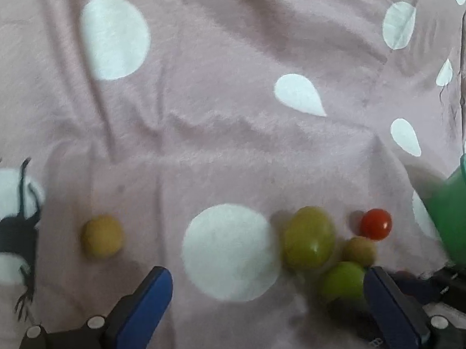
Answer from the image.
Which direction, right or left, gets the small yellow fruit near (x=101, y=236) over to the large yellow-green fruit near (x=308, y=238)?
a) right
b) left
a
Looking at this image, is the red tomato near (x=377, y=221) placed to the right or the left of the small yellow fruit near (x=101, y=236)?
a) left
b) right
b
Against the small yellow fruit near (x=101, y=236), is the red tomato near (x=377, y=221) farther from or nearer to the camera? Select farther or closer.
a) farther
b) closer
a
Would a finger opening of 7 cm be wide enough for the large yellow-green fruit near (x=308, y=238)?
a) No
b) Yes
b
